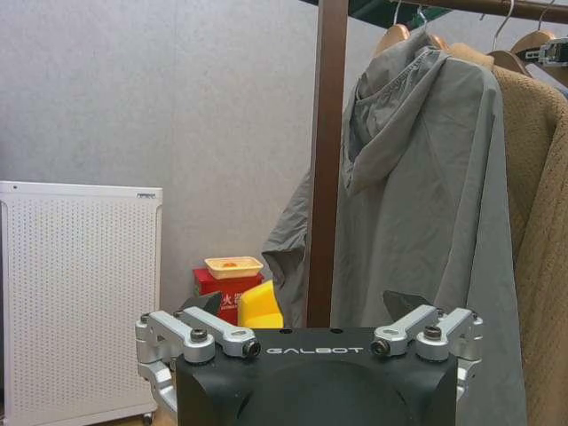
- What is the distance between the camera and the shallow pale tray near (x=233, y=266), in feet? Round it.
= 6
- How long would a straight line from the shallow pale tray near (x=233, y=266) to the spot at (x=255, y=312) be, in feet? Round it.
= 1
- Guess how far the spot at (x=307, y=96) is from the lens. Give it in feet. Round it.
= 7
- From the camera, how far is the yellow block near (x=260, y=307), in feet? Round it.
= 6
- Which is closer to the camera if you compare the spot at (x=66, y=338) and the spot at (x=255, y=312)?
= spot at (x=66, y=338)
